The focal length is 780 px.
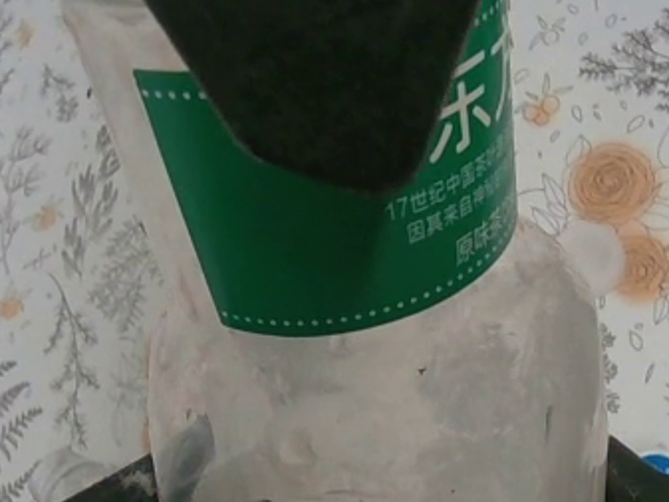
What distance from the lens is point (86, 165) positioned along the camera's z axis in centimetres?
49.3

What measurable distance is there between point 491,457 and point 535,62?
13.23 inches

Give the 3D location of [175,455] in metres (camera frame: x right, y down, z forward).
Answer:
(-0.018, 0.023, 0.086)

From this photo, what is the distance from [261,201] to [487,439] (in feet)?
0.114

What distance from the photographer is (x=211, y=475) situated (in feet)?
0.272

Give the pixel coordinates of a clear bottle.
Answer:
(362, 495)

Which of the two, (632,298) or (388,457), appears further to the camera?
(632,298)

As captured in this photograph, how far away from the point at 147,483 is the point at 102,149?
424mm

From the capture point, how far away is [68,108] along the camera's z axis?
0.516 metres

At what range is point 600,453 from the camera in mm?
91

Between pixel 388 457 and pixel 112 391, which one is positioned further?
pixel 112 391

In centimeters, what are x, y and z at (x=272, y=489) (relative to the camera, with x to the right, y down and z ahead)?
(-0.6, 2.5, 8.0)

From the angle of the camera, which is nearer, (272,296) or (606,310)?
(272,296)

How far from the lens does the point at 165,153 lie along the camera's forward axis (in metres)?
0.068

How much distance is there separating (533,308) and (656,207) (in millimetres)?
281

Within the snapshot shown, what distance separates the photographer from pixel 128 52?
65 millimetres

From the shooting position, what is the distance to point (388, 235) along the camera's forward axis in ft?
0.223

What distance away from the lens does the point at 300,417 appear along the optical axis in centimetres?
7.7
